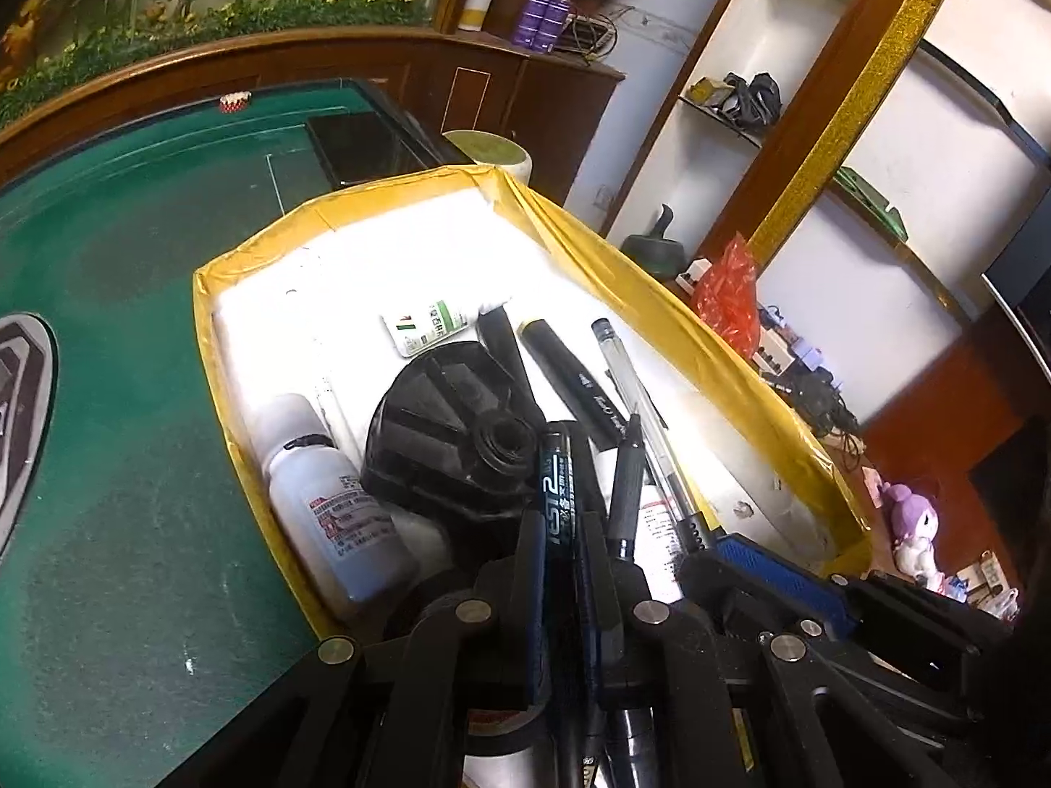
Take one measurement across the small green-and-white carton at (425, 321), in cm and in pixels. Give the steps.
Physical size: about 3.0 cm
Opposite edges: (392, 337), (456, 308)
Size in pixels = sqrt((456 - 392)^2 + (337 - 308)^2) = 70 px
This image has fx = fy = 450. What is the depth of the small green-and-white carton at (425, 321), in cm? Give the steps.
Depth = focal length * physical size / size in pixels = 450 * 3.0 / 70 = 19.3 cm
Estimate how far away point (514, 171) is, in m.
0.973
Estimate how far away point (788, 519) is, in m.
0.191
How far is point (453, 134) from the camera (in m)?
1.002
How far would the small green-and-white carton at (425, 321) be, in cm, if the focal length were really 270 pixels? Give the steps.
Depth = focal length * physical size / size in pixels = 270 * 3.0 / 70 = 11.6 cm
